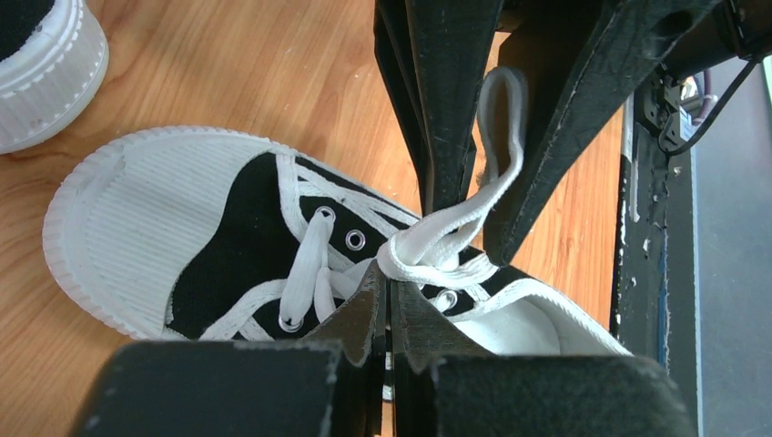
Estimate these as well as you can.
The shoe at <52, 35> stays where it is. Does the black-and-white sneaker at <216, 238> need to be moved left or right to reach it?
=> left
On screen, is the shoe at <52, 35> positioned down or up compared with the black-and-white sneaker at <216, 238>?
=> up
